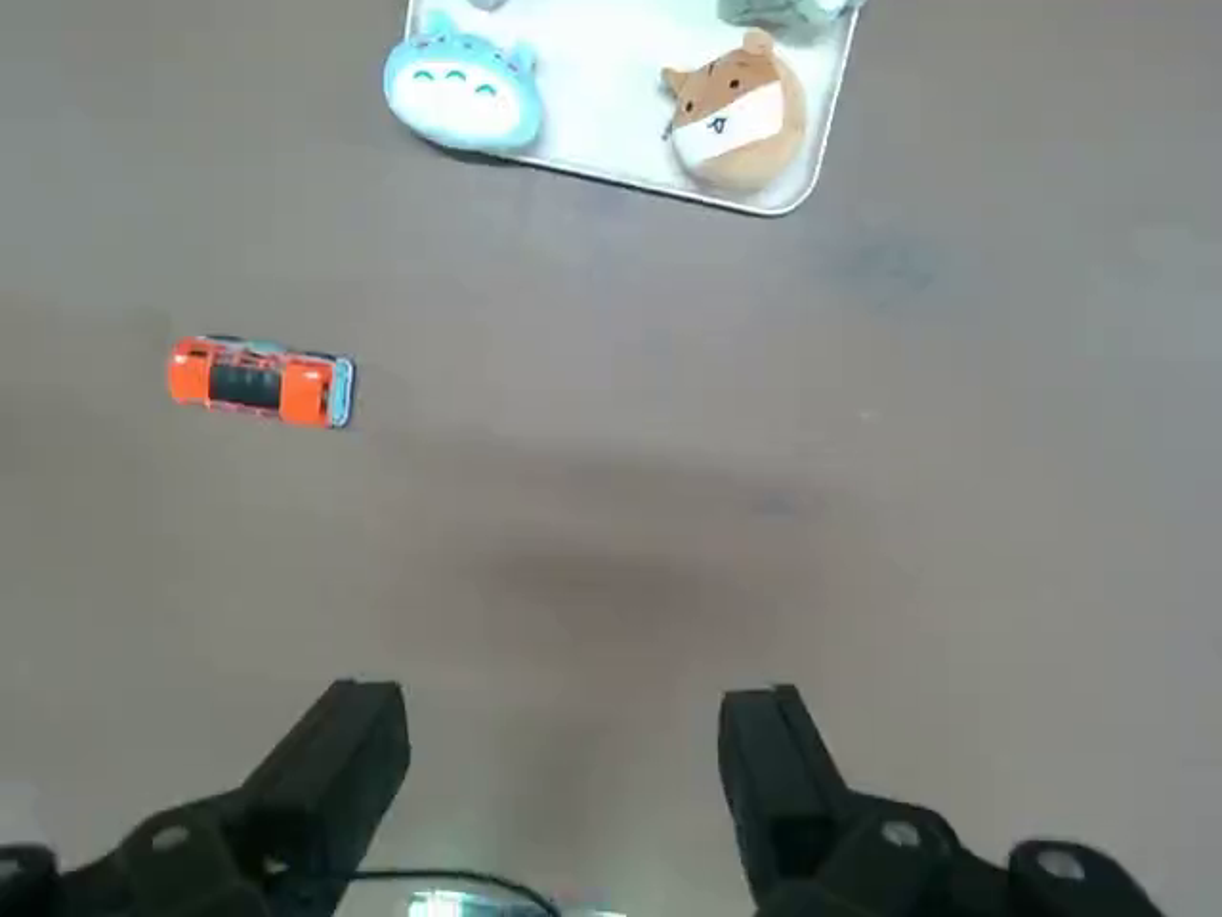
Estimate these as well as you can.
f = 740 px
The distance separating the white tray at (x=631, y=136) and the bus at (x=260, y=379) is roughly thirty-one centimetres.
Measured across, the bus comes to five centimetres.
